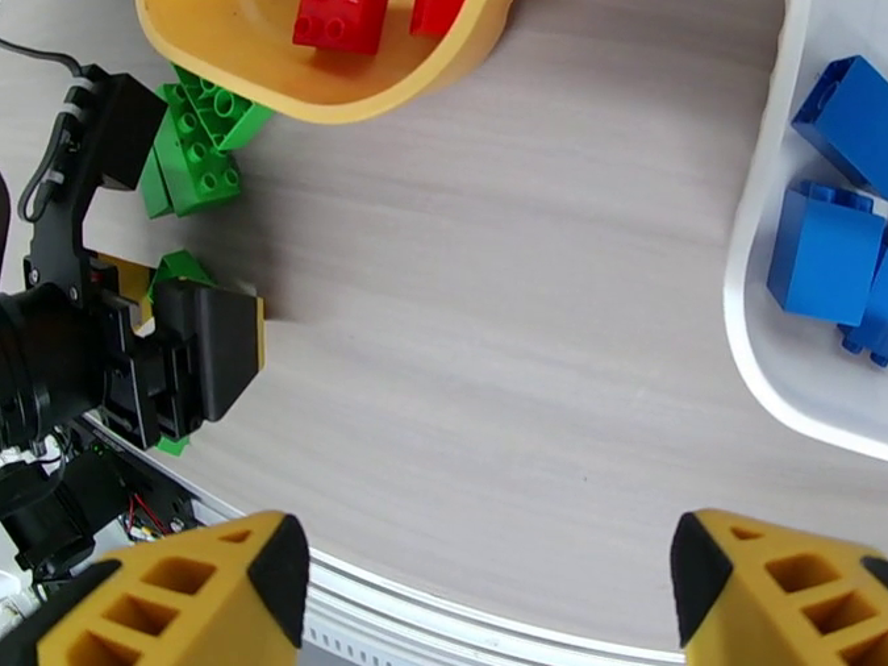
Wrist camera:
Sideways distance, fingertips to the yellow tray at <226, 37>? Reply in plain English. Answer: About 118 millimeters to the left.
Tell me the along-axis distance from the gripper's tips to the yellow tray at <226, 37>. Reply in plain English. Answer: Looks like 164 millimeters.
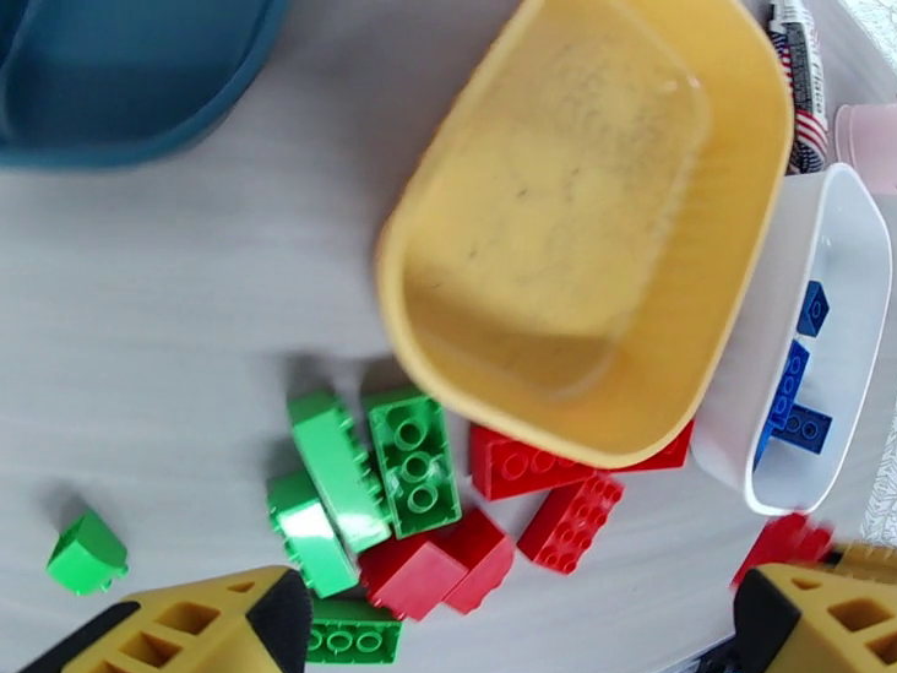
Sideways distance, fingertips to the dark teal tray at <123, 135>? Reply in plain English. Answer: About 156 millimeters to the left.
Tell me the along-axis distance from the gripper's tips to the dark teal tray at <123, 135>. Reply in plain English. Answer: Looks like 113 millimeters.
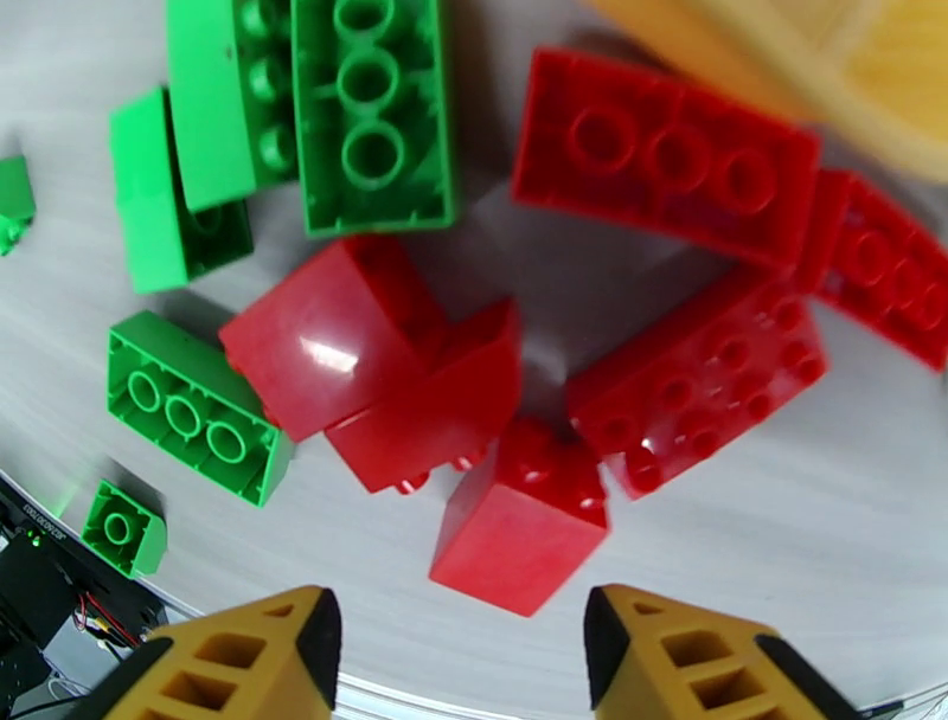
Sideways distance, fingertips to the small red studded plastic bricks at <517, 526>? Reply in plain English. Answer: About 8 millimeters to the right.
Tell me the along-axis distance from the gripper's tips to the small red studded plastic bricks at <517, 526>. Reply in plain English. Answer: Looks like 24 millimeters.
